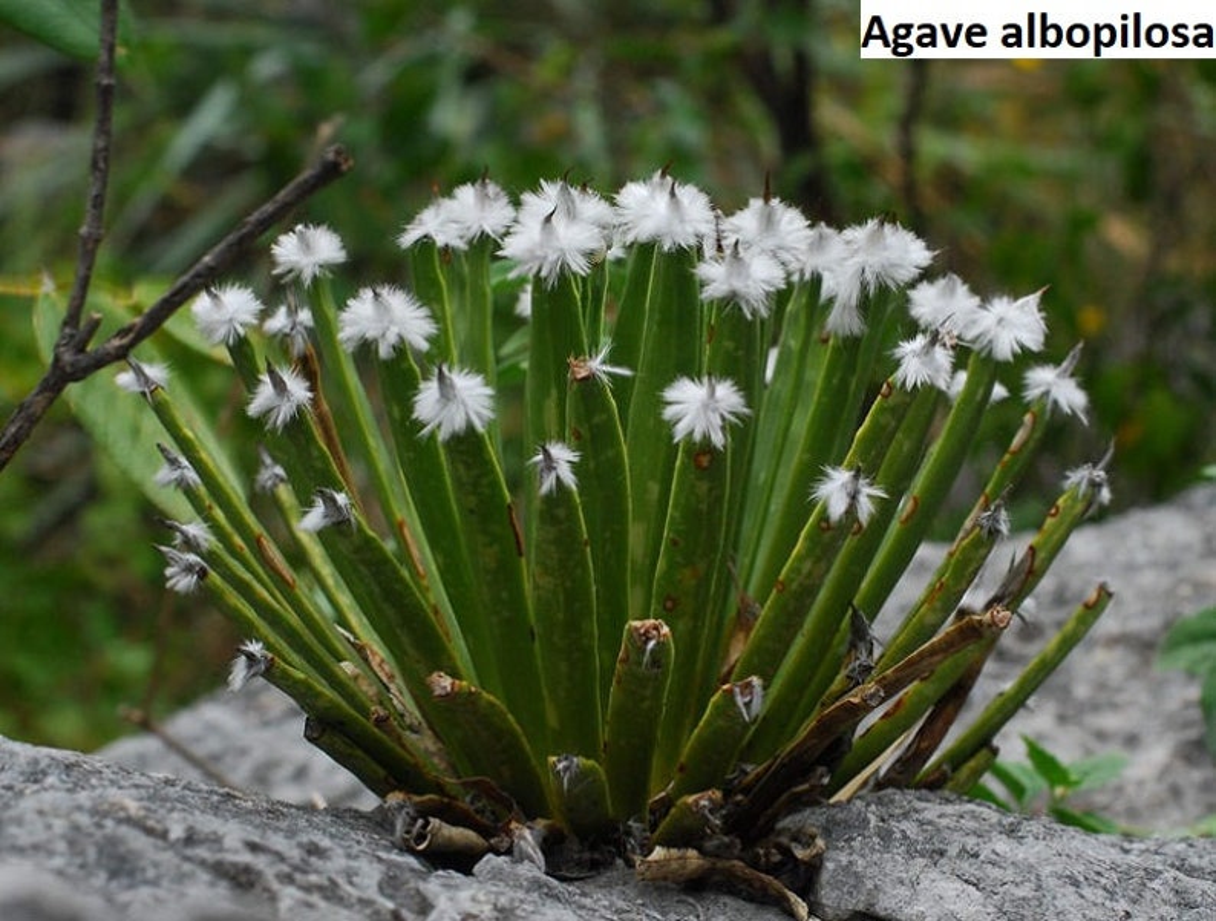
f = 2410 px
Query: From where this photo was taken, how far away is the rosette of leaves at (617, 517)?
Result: Approximately 56.6 cm.
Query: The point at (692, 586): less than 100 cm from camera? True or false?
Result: true
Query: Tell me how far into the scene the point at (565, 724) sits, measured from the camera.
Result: Maybe 57.5 cm.
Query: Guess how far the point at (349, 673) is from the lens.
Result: Somewhere near 58.8 cm.
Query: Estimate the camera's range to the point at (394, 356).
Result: Depth: 55.6 cm.
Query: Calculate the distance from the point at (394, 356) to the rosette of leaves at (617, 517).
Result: That's roughly 6.4 cm.
